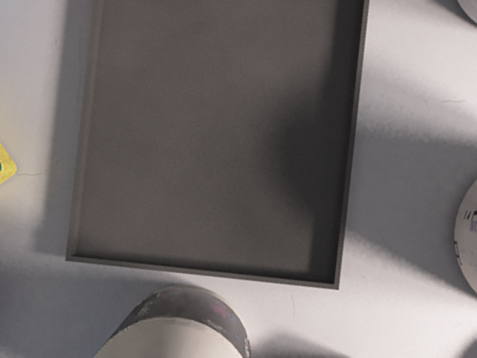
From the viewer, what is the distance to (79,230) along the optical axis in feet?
1.40

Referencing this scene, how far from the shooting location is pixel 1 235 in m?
0.43

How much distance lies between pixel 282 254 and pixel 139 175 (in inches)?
2.88

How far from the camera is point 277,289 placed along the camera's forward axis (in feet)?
1.41

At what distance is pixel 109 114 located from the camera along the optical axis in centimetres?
42.6

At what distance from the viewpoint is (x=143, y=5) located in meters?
0.43

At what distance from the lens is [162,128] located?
42.7 centimetres

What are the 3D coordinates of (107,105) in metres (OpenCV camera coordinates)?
(-0.059, -0.033, 0.426)

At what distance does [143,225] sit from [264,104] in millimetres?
77

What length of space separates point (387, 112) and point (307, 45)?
4.7 centimetres

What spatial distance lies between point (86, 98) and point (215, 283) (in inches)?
3.95

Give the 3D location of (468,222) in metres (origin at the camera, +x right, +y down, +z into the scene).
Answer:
(0.097, 0.018, 0.402)

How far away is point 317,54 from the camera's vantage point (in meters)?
0.43

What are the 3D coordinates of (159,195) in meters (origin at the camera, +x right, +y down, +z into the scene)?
(-0.036, 0.007, 0.426)

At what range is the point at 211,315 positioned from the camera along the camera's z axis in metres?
0.35

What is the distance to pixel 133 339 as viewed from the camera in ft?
0.99

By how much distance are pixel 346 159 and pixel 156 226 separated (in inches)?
3.54

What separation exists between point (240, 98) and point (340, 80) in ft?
0.15
